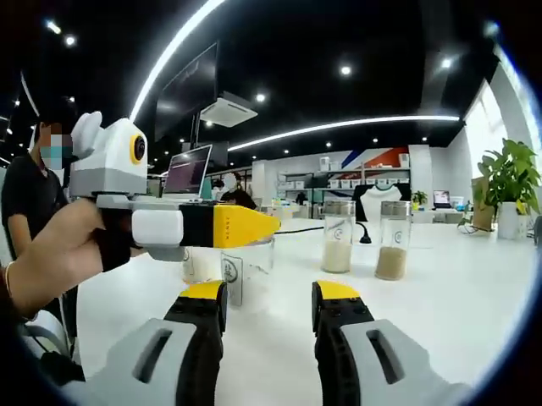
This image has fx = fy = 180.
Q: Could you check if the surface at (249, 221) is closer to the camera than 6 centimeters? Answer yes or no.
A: No.
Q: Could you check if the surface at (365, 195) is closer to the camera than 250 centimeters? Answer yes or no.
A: Yes.
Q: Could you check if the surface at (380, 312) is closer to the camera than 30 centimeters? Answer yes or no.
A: Yes.
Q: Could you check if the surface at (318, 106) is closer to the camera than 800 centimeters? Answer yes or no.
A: Yes.
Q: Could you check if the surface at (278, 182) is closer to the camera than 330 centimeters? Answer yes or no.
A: No.
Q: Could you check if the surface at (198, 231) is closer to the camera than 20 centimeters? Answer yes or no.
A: Yes.
